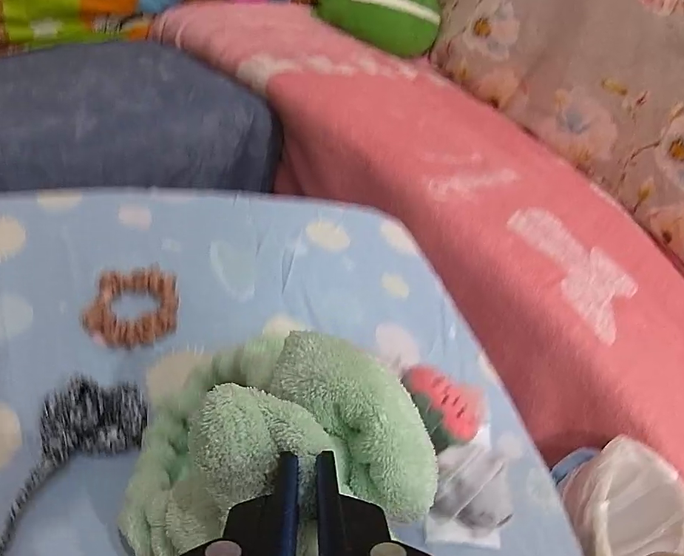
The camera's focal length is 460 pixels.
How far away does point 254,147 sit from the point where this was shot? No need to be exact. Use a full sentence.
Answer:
The z-distance from the camera to point 254,147 is 0.74 m.
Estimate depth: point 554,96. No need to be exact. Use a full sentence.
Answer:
Along the camera's viewing axis, point 554,96 is 1.01 m out.
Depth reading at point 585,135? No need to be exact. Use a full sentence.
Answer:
From the viewpoint of this photo, point 585,135 is 0.99 m away.
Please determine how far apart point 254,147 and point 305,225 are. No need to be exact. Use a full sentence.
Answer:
A string stretched from point 254,147 to point 305,225 would measure 0.32 m.
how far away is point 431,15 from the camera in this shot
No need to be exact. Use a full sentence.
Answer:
The estimated depth of point 431,15 from the camera is 1.12 m.
